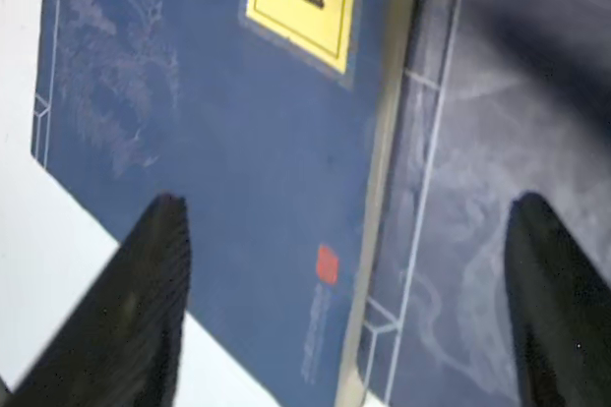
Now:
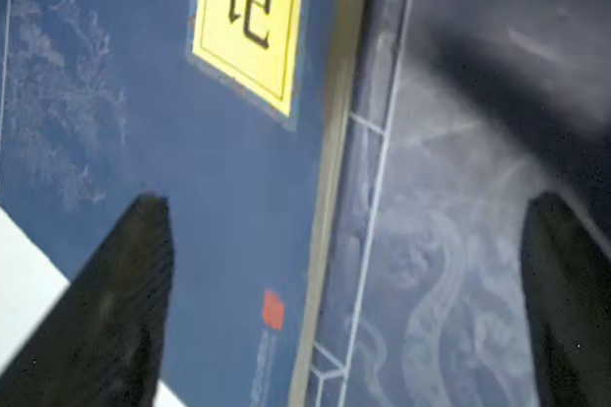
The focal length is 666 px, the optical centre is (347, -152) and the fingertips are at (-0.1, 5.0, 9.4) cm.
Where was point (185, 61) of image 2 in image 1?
[238, 24]
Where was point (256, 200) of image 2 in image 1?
[310, 157]
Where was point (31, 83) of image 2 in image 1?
[82, 51]
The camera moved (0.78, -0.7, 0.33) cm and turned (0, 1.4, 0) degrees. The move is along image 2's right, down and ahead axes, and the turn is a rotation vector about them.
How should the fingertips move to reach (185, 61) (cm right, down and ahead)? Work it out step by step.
Same point in image 1: (238, 24)
Lens distortion: small
Without the rotation = (238, 24) rotated by (0, -1.4, 0) degrees = (221, 25)
Parallax in x = 221 - 185 = 36 px
Pixels from centre = 221 - 347 = -126 px
Depth = (focal length * move right - pixels from centre * move ahead) / parallax = (666 * 0.78 - (-126) * 0.33) / 36 = (519.48 - (-41.58)) / 36 = 561.06 / 36 = 15.6 cm
Right of the camera ~ -3.8 cm
Down from the camera ~ 4.7 cm
From the fingertips = (right, down, depth) - fingertips = (-3.8, 4.7, 15.6) - (-0.1, 5.0, 9.4) = (-3.7, -0.3, 6.2) cm
Is that point where the fingertips would close? no
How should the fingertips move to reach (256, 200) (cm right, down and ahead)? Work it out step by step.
Same point in image 1: (310, 157)
Lens distortion: small
Without the rotation = (310, 157) rotated by (0, -1.4, 0) degrees = (294, 158)
Parallax in y = 158 - 200 = -42 px
Pixels from centre = 158 - (-152) = 310 px
Depth = (focal length * move down - pixels from centre * move ahead) / parallax = (666 * (-0.7) - 310 * 0.33) / (-42) = (-466.2 - 102.3) / (-42) = -568.5 / (-42) = 13.5 cm
Right of the camera ~ -1.8 cm
Down from the camera ~ 6.7 cm
From the fingertips = (right, down, depth) - fingertips = (-1.8, 6.7, 13.5) - (-0.1, 5.0, 9.4) = (-1.7, 1.7, 4.1) cm
Is that point where the fingertips would close? no
